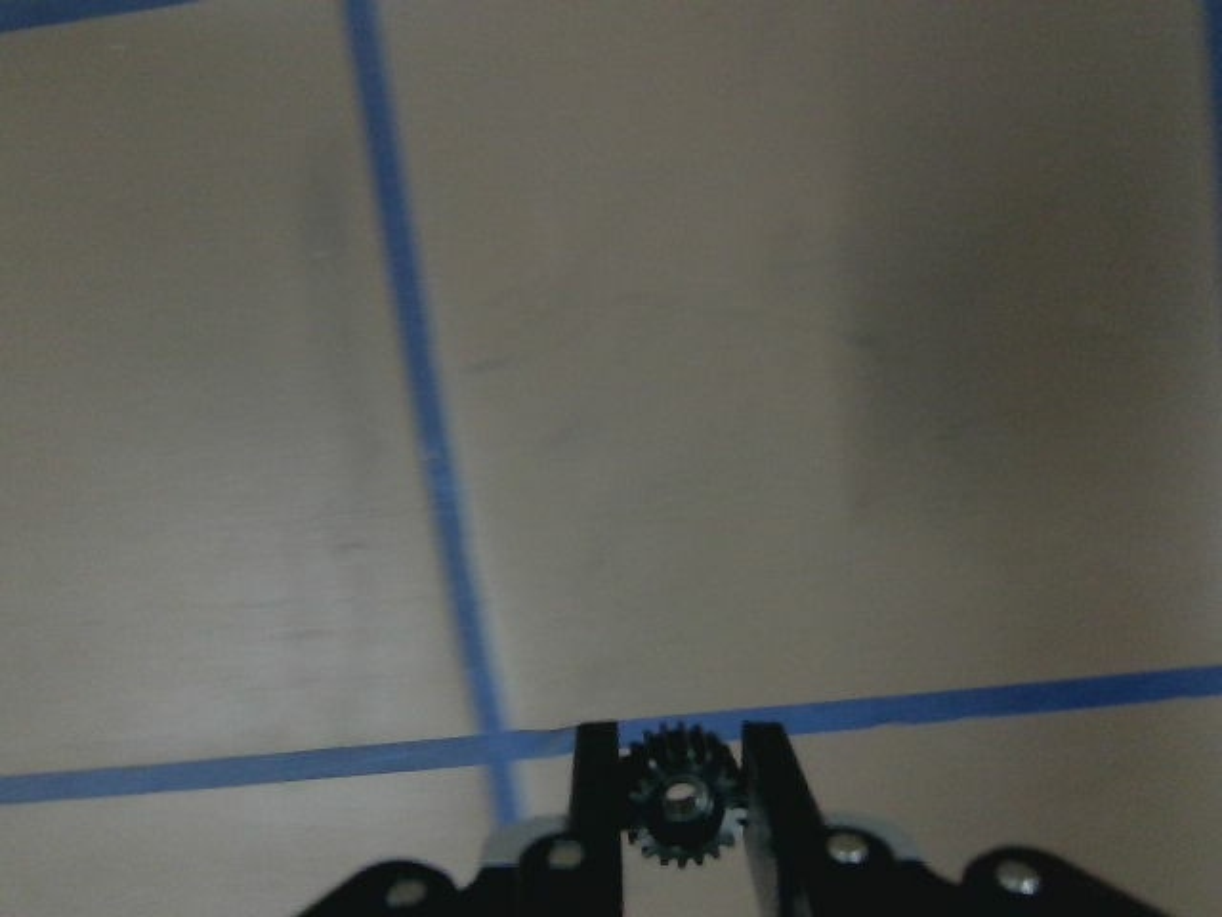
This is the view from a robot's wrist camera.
What's the depth to the gear?
(A) 13.9 centimeters
(B) 8.6 centimeters
(C) 22.4 centimeters
(D) 36.2 centimeters
(A)

What's the actual width across the gear?
1.7 centimeters.

